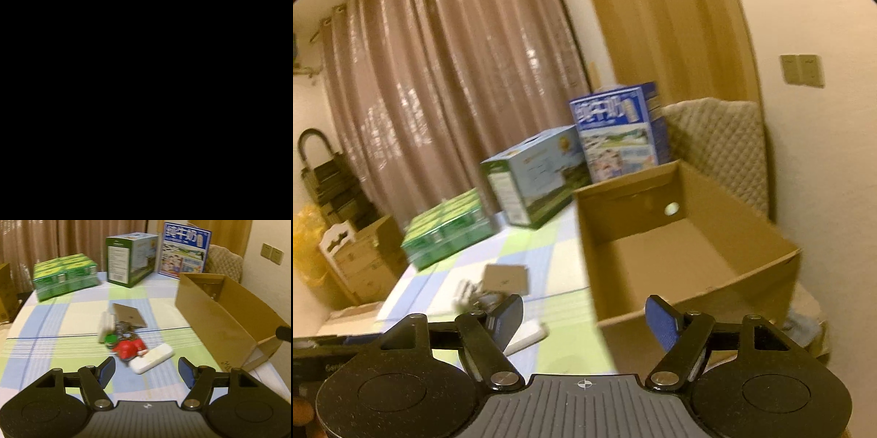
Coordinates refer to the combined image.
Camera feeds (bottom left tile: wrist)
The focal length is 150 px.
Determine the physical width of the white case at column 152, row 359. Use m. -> 0.043 m
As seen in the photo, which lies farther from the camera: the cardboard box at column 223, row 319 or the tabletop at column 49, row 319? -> the tabletop
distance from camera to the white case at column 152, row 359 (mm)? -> 334 mm
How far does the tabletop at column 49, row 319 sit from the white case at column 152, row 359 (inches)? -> 13.8 in
